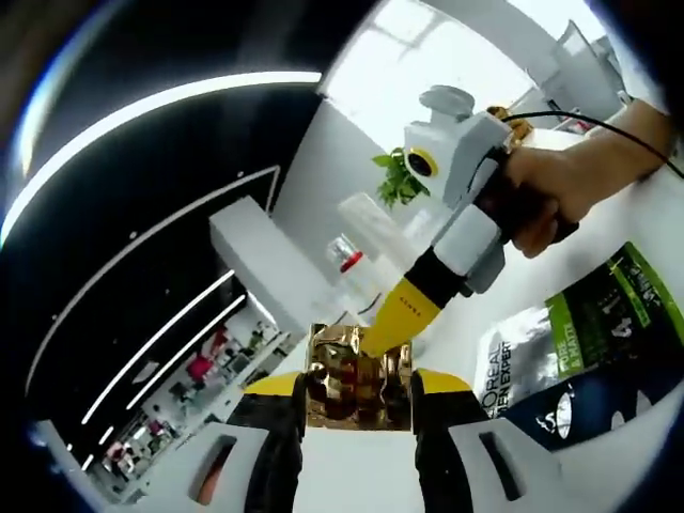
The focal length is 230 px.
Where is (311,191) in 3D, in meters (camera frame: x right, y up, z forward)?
(-0.619, 1.169, 3.223)

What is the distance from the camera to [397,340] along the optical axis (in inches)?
4.74

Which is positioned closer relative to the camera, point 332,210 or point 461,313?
point 461,313

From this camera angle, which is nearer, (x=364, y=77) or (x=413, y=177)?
(x=413, y=177)

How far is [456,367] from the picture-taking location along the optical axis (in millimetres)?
175

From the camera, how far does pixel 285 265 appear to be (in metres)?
2.856

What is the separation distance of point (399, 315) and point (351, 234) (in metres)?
3.201

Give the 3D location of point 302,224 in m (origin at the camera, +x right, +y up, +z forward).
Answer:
(-0.856, 0.771, 3.785)

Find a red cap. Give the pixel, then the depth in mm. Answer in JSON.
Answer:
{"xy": [350, 261], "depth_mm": 350}

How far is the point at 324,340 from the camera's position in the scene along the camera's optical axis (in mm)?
130

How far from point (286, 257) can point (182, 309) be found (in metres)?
2.929

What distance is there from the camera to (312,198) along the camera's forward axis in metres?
3.286

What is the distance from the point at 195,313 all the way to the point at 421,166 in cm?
537.7

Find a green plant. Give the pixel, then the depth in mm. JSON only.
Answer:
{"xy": [397, 182], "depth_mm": 874}

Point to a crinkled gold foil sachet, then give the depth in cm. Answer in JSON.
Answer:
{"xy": [357, 381], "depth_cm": 11.6}

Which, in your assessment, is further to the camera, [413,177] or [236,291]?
[236,291]

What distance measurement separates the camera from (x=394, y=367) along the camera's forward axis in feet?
0.392

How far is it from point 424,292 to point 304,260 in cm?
298.7

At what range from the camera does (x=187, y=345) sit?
390.7 centimetres

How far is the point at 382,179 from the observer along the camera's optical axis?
2.472m
